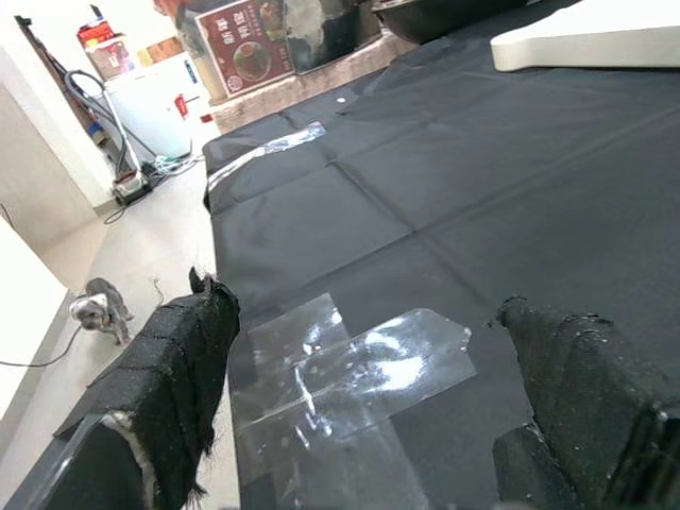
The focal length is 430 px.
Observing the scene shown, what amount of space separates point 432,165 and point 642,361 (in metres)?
0.330

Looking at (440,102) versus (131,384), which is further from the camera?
(440,102)

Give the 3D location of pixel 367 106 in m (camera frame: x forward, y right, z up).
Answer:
(0.602, 0.030, 0.207)

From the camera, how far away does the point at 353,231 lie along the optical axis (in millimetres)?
330

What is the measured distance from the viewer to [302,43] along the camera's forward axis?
1025 millimetres

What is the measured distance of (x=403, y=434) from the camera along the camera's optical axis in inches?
6.99

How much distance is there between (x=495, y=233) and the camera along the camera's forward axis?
0.889 ft

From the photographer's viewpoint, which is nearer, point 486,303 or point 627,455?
point 627,455

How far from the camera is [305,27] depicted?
1015mm

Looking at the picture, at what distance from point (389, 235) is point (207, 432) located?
0.237 metres

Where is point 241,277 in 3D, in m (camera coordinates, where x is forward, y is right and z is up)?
(0.326, -0.077, -0.016)

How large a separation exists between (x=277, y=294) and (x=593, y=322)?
9.13 inches

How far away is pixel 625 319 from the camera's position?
0.619 ft

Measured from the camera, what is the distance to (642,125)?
324mm

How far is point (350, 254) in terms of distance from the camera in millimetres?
305

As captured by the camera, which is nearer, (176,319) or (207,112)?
(176,319)

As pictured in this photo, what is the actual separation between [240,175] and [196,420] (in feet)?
1.559
